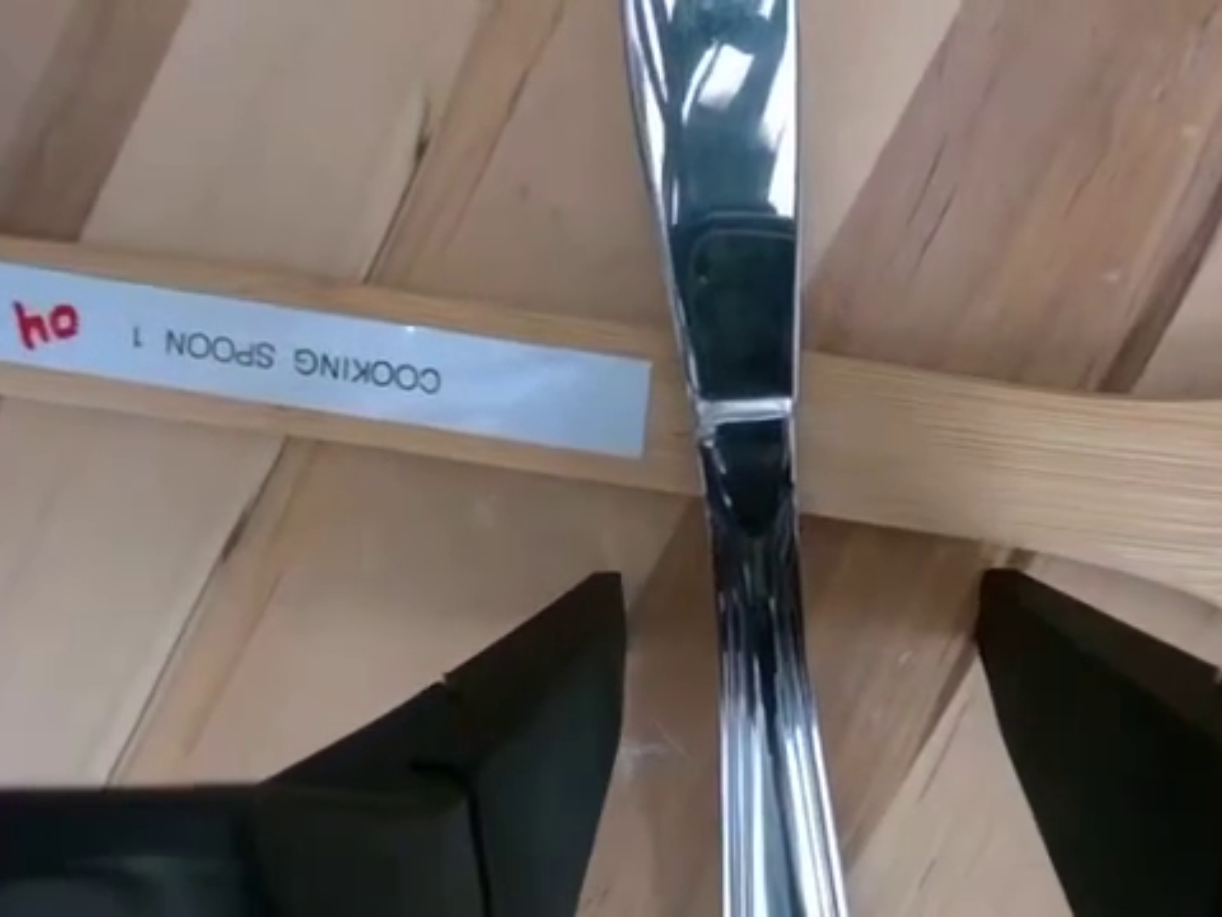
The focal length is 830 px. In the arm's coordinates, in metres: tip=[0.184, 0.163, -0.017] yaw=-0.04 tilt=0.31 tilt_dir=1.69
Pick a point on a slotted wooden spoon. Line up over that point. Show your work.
Slotted wooden spoon: pixel (1106, 459)
Spot straight below the gripper: (817, 604)
Offset right in the image ≈ 0.035 m
Offset up in the image ≈ 0.019 m
Image right, in the arm's axes = (cos(yaw), sin(yaw)) = (cos(-0.04), sin(-0.04)) = (0.999, -0.040)
Image up, in the arm's axes = (-sin(yaw), cos(yaw)) = (0.040, 0.999)
Move = offset right * image right + offset up * image up = 0.035 * (0.999, -0.040) + 0.019 * (0.040, 0.999) = (0.036, 0.018) m
Target = tip + move = (0.184, 0.163) + (0.036, 0.018) = (0.220, 0.181) m
Length of the move = sqrt(0.036^2 + 0.018^2) = 0.040 m
Lined up to begin with (within 0.02 m)? 0.040 >= 0.02, so no
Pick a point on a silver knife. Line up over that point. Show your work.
Silver knife: pixel (744, 383)
Spot straight below the gripper: (817, 604)
Offset right in the image ≈ -0.009 m
Offset up in the image ≈ 0.028 m
Image right, in the arm's axes = (cos(yaw), sin(yaw)) = (cos(-0.04), sin(-0.04)) = (0.999, -0.040)
Image up, in the arm's axes = (-sin(yaw), cos(yaw)) = (0.040, 0.999)
Move = offset right * image right + offset up * image up = -0.009 * (0.999, -0.040) + 0.028 * (0.040, 0.999) = (-0.008, 0.028) m
Target = tip + move = (0.184, 0.163) + (-0.008, 0.028) = (0.176, 0.191) m
Length of the move = sqrt((-0.008)^2 + 0.028^2) = 0.029 m
Lined up to begin with (within 0.02 m)? 0.029 >= 0.02, so no
